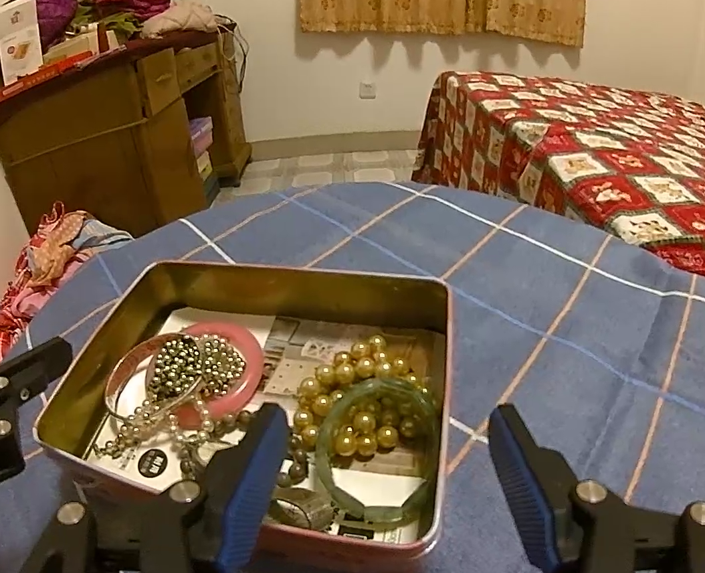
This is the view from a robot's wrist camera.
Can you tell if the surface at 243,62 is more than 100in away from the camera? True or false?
False
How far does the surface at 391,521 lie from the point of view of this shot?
16.0cm
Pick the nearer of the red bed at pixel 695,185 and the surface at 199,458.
The surface at 199,458
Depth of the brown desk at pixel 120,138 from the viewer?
95.1cm
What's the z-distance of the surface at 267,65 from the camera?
191.2cm
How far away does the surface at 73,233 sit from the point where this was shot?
98.2cm
